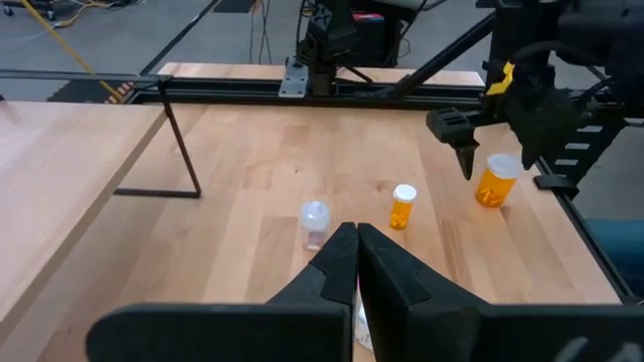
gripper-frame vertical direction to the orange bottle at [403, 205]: down
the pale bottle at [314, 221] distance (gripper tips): 26.5 cm
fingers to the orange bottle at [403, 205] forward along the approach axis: 26.5 cm
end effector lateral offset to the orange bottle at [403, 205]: right: 8.3 cm
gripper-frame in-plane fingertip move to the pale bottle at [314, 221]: left: 2.3 cm; down: 11.2 cm
